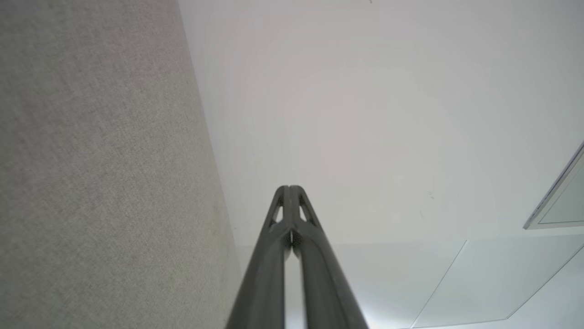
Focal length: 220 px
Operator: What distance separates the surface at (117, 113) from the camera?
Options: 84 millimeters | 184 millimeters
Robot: 184 millimeters
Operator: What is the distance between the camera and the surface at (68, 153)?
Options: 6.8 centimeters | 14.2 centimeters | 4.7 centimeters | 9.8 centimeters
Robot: 14.2 centimeters
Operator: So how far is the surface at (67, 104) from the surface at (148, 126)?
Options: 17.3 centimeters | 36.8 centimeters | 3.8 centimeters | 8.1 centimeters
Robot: 8.1 centimeters
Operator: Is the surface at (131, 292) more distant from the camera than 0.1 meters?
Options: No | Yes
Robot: Yes
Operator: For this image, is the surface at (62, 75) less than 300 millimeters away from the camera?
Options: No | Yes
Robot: Yes
